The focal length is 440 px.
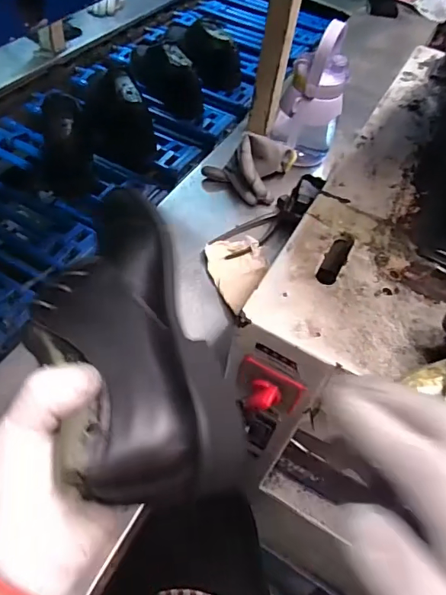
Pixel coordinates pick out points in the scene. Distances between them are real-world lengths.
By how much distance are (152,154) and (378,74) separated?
0.66m

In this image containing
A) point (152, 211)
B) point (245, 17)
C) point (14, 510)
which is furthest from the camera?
point (245, 17)

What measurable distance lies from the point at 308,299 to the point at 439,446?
21.7 cm

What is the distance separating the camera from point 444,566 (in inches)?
8.11

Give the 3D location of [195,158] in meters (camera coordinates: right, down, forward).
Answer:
(-0.052, -0.266, 0.826)

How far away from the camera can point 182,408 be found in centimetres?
27.7

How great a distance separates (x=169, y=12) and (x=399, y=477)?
4.541ft

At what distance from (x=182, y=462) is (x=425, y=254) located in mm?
346

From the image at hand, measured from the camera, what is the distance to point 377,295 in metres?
0.43

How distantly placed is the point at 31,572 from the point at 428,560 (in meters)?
0.20

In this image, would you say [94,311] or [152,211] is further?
[152,211]

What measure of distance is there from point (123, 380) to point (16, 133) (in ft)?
2.46

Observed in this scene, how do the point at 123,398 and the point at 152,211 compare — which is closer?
the point at 123,398

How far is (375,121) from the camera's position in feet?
2.08

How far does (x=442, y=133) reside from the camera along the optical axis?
2.012 feet

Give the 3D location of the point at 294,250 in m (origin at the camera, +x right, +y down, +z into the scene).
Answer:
(0.073, -0.049, 0.456)

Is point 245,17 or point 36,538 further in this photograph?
point 245,17

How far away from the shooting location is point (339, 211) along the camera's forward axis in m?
0.50

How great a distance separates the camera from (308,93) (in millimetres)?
683

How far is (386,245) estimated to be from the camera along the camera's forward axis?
0.48 meters

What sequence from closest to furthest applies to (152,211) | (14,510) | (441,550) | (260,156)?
(441,550) → (14,510) → (152,211) → (260,156)

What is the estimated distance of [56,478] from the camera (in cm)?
25.1

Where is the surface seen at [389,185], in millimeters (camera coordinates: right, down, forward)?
(204, -138, 545)
